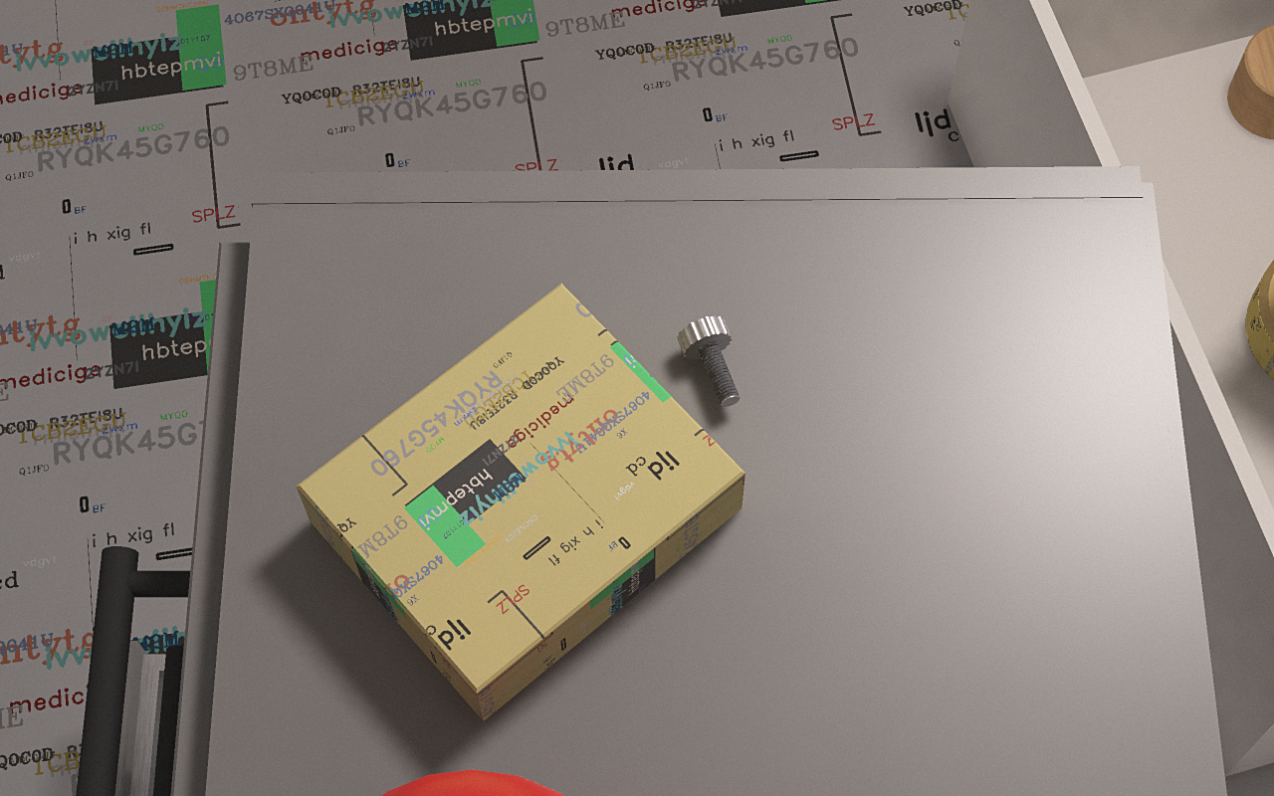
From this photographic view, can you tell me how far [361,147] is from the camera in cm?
119.3

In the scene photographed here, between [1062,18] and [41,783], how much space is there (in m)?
0.651

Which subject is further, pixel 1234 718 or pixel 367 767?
pixel 1234 718

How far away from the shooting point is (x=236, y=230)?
1172mm

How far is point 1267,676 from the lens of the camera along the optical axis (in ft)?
3.119

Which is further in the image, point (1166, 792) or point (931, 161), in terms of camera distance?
point (931, 161)

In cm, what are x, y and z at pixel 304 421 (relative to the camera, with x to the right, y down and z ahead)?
(-9.3, 0.7, 60.2)

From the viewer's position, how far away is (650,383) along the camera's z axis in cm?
57.7

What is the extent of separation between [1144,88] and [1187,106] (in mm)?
26

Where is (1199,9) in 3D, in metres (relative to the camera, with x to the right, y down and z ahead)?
(0.307, -0.212, 1.174)

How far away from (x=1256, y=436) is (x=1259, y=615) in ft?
0.636

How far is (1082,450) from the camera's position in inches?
23.49

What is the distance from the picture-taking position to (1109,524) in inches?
23.13

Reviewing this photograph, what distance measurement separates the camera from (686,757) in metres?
0.561

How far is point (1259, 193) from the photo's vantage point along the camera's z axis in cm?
117.4

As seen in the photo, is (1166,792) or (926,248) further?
(926,248)

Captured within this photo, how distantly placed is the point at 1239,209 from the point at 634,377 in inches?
26.91
